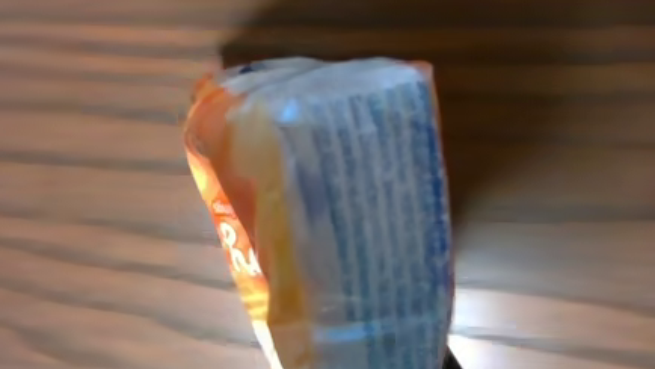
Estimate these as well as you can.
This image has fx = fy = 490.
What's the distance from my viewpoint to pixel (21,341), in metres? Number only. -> 0.14
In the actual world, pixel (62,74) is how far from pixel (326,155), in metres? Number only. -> 0.07
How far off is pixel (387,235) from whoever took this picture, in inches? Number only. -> 3
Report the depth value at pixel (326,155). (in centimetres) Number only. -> 7
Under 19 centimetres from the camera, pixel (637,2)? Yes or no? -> yes
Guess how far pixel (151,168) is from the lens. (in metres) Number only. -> 0.11
